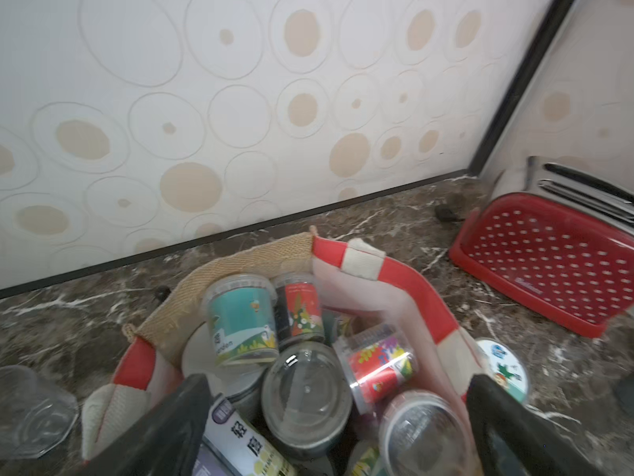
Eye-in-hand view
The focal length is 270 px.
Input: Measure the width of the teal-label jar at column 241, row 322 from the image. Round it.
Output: 6 centimeters
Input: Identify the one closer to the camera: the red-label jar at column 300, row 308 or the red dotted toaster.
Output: the red-label jar
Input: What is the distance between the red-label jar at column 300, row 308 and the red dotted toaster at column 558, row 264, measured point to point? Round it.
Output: 42 centimeters
